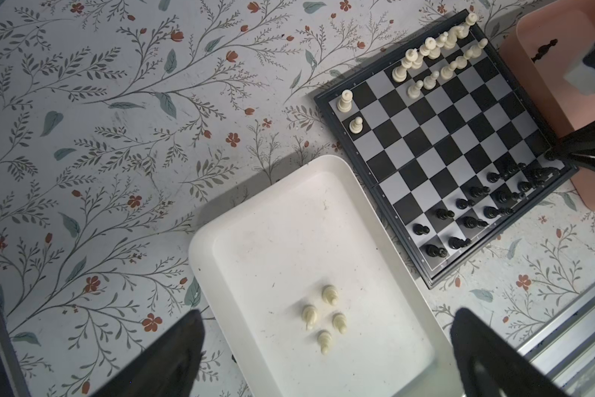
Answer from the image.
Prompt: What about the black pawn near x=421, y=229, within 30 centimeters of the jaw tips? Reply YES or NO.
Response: YES

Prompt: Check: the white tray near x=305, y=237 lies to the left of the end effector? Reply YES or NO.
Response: YES

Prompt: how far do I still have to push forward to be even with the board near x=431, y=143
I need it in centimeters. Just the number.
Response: 23

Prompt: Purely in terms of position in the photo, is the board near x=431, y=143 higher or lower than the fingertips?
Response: higher

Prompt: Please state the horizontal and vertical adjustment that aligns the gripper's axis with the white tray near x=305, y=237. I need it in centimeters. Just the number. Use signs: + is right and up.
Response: (-2, -10)

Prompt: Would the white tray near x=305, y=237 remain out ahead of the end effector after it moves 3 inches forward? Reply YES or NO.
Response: YES

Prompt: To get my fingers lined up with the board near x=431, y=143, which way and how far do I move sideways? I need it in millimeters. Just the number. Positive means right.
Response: 131

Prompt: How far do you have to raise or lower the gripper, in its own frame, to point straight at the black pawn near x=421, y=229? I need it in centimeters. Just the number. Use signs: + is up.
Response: -9

